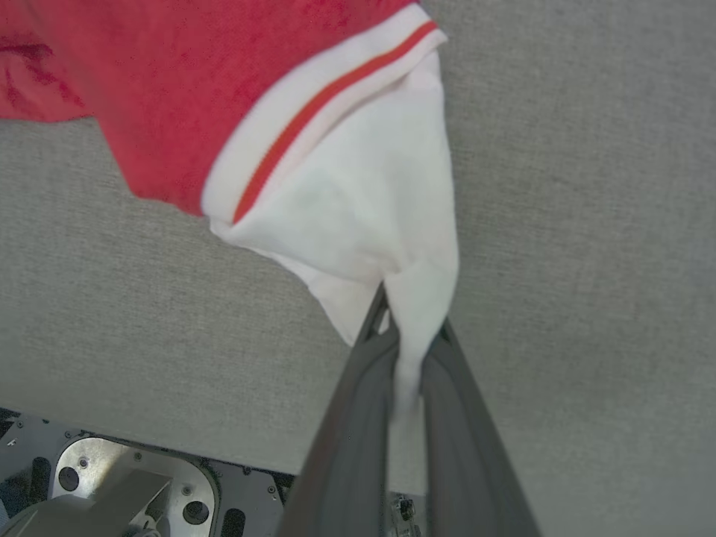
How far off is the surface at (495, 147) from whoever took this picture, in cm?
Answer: ~14.7 centimetres
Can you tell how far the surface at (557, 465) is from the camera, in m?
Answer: ~0.165 metres
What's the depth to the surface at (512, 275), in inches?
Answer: ~6.0 inches
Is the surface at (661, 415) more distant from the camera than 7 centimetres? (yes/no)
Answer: yes
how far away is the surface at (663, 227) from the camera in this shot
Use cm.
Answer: ~14.5 centimetres
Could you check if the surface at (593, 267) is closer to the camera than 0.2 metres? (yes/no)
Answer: yes
